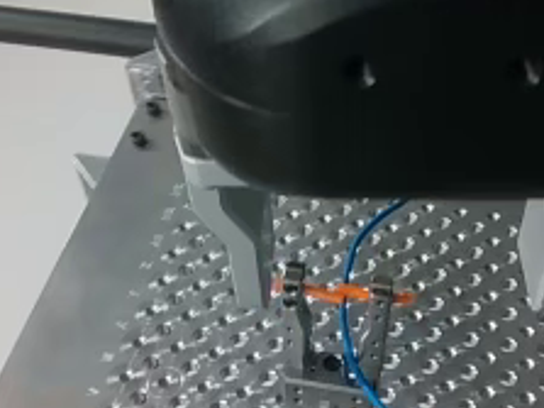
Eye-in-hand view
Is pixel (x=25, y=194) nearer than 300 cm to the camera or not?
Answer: Yes
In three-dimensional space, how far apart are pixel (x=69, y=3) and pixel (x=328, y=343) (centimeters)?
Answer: About 165 cm
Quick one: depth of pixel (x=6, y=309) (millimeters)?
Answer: About 1325 mm
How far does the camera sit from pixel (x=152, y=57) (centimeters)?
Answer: About 58 cm
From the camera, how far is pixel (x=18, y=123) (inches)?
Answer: About 64 in
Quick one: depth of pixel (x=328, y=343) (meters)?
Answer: About 0.38 m
